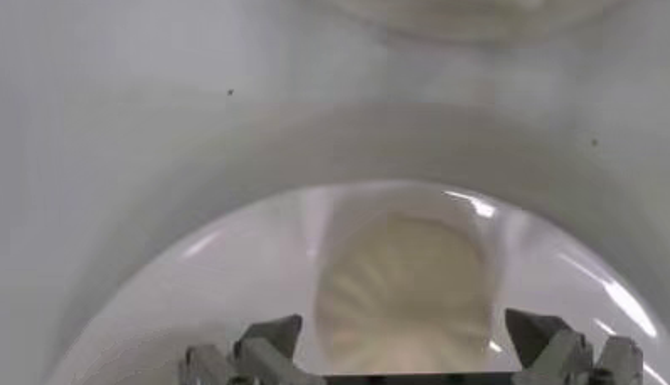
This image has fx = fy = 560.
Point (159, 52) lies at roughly 29.2 cm from the camera.
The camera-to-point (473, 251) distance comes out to 24.2 cm.
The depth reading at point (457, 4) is 28.4 cm.
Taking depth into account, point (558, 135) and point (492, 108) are 3.7 cm apart.
